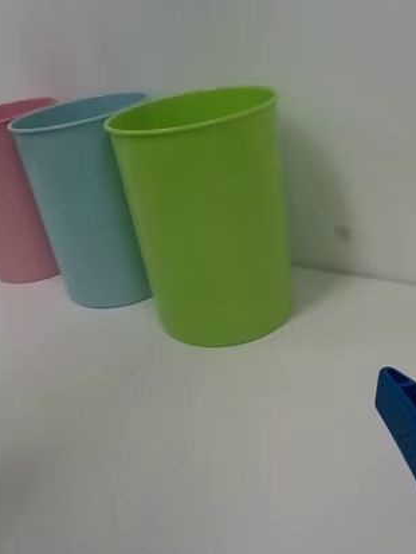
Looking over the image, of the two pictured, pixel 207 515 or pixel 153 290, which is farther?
pixel 153 290

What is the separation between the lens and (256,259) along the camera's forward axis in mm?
491

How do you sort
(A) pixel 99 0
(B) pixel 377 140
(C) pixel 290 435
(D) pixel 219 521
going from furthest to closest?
(A) pixel 99 0, (B) pixel 377 140, (C) pixel 290 435, (D) pixel 219 521

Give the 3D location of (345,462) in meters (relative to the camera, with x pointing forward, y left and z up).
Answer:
(0.386, -0.096, -0.130)

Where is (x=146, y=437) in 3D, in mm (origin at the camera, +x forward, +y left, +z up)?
(434, 50, -130)

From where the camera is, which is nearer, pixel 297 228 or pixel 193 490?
pixel 193 490

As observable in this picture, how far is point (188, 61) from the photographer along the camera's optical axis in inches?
23.09

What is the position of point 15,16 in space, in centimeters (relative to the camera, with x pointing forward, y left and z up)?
(69.8, 26.9, 36.5)

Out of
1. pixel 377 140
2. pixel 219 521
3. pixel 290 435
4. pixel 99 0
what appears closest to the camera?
pixel 219 521

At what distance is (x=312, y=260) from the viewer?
636mm

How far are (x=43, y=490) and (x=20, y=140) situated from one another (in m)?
0.345

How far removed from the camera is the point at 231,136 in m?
0.426

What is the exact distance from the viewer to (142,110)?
1.760 feet

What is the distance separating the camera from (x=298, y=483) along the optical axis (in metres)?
0.376

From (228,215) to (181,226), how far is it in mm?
42

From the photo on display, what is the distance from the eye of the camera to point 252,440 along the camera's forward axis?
1.362 ft

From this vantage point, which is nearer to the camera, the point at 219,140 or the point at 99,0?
the point at 219,140

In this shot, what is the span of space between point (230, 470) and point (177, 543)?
0.214ft

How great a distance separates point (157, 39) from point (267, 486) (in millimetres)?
484

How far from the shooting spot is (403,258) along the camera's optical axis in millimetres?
567

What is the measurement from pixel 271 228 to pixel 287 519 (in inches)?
9.65

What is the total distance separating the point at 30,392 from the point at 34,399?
0.039 feet

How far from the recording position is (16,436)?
0.457m
